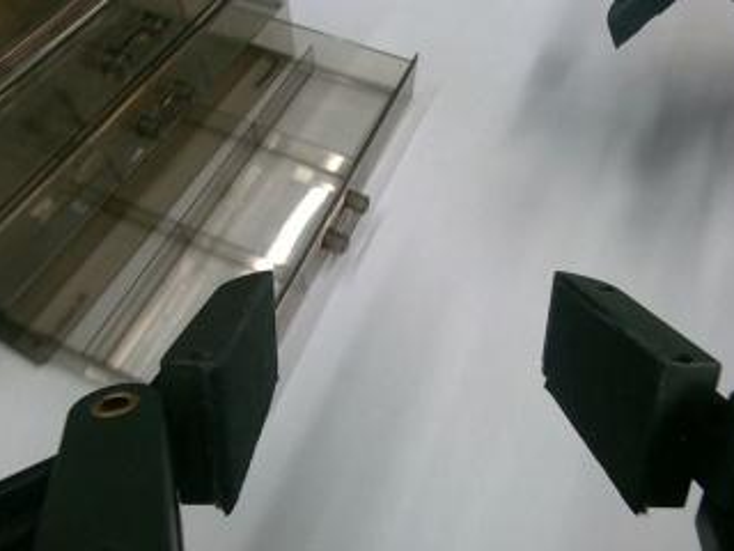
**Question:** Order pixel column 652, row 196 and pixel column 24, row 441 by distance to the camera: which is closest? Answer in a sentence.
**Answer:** Of pixel column 652, row 196 and pixel column 24, row 441, nearest the camera position is pixel column 24, row 441.

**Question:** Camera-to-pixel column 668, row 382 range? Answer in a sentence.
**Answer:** The image puts pixel column 668, row 382 at a depth of 6.8 cm.

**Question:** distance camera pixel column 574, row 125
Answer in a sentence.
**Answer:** Measured from the camera, pixel column 574, row 125 is 30.4 cm away.

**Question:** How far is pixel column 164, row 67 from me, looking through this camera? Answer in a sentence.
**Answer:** From the lens, pixel column 164, row 67 is about 22.3 cm away.

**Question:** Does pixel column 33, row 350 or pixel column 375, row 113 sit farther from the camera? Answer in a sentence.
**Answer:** Comparing pixel column 33, row 350 with pixel column 375, row 113, the object at greater depth is pixel column 375, row 113.

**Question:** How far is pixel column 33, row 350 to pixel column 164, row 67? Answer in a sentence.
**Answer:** Going straight from pixel column 33, row 350 to pixel column 164, row 67 covers 13.6 cm.

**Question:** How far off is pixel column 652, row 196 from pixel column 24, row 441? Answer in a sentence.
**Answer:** distance from pixel column 24, row 441 to pixel column 652, row 196 is roughly 33.5 cm

